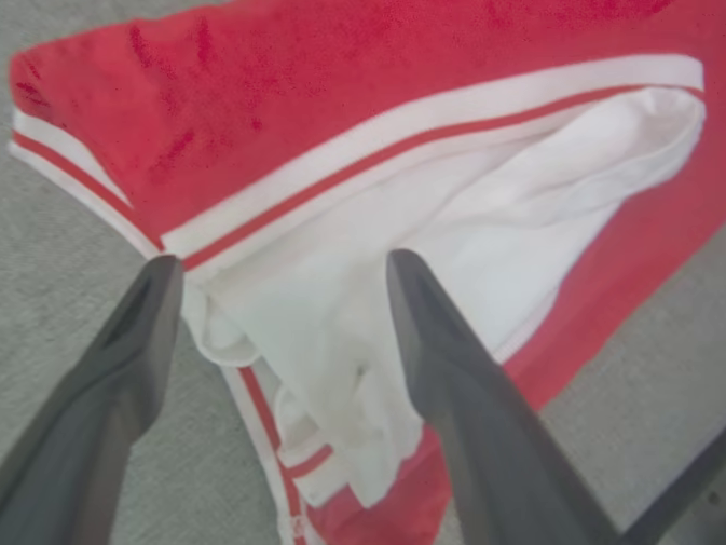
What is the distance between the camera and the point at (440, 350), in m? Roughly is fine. 0.08 meters.
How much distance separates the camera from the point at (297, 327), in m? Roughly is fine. 0.15 meters.
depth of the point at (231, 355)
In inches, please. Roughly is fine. 6 inches.
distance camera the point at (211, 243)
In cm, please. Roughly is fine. 15 centimeters.
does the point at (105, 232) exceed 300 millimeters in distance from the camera No.
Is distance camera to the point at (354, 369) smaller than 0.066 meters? No.
